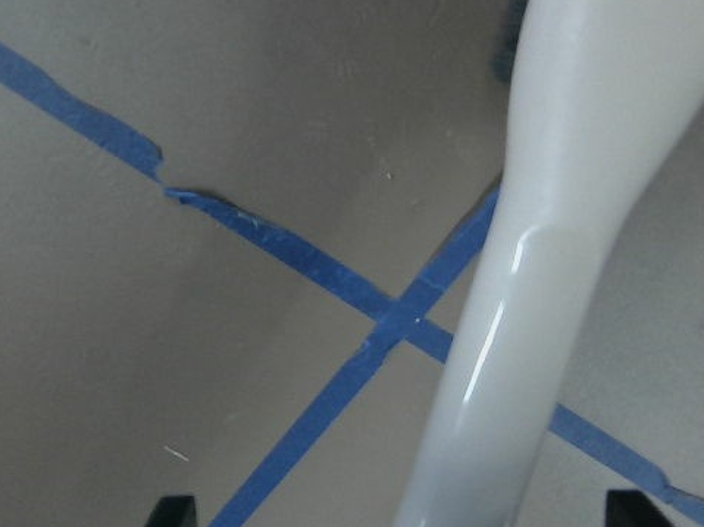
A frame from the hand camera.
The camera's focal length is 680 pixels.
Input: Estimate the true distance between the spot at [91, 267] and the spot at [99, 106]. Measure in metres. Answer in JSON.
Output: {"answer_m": 0.051}
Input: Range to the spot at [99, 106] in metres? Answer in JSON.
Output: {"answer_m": 0.185}
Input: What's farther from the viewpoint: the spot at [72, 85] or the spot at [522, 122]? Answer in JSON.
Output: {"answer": "spot at [72, 85]"}
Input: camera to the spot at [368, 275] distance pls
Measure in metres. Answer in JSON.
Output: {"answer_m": 0.200}
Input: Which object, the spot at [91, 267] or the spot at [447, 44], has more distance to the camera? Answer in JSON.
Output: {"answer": "spot at [91, 267]"}
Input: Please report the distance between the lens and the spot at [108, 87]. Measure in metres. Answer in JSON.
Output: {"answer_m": 0.183}
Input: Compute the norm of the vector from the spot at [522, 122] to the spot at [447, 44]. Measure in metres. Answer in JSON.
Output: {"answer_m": 0.055}
